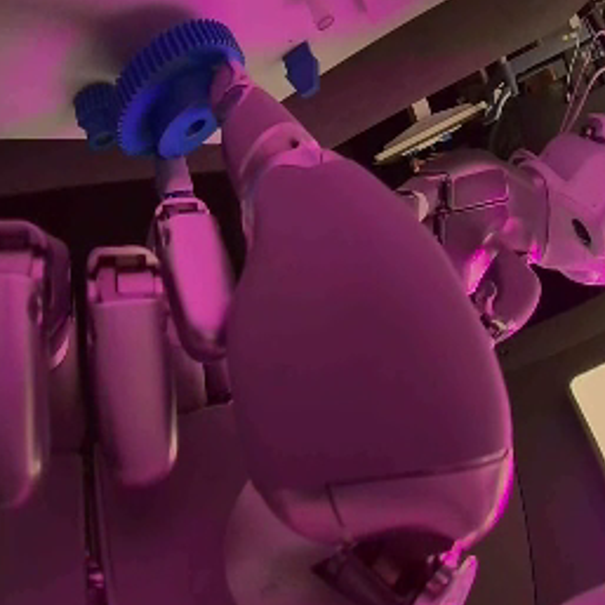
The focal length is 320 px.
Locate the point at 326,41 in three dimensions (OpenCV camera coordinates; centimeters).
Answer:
(1.9, -13.5, 17.8)

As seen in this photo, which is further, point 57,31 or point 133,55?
point 133,55

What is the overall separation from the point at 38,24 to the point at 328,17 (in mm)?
125

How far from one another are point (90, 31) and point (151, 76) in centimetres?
3.1

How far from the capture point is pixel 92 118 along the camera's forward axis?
0.374ft

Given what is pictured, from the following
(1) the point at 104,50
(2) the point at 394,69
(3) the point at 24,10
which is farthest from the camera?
(2) the point at 394,69

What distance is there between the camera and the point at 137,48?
10.6cm

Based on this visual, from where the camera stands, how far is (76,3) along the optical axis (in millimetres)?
67

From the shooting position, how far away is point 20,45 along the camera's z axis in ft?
0.218

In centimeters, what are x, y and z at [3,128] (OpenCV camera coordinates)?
(-14.2, -5.9, 9.7)

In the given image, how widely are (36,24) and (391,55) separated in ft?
0.927

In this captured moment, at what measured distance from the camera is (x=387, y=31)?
0.197m

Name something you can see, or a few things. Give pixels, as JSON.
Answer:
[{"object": "gear", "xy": [180, 85]}]

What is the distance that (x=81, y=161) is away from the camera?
192 mm

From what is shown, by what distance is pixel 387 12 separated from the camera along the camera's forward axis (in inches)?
6.28

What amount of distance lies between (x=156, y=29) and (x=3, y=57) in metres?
0.065

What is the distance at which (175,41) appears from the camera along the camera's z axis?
0.296ft
